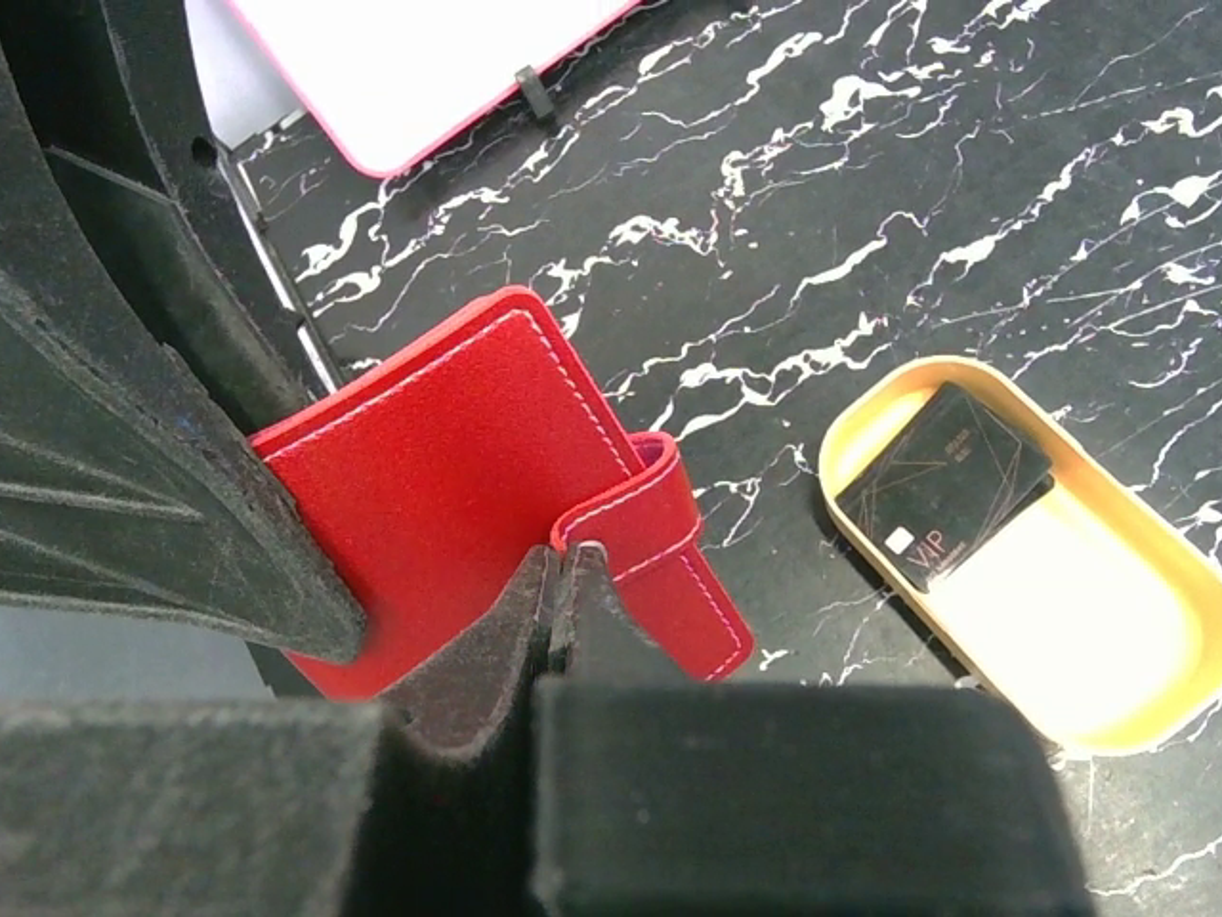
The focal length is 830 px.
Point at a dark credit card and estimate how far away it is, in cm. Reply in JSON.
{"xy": [957, 472], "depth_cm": 39.3}
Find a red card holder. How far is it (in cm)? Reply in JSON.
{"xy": [468, 459], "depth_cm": 13.7}
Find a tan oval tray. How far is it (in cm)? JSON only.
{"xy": [1087, 612], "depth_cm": 38.3}
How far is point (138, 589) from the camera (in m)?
0.139
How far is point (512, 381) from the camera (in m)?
0.132
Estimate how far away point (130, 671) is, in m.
0.525
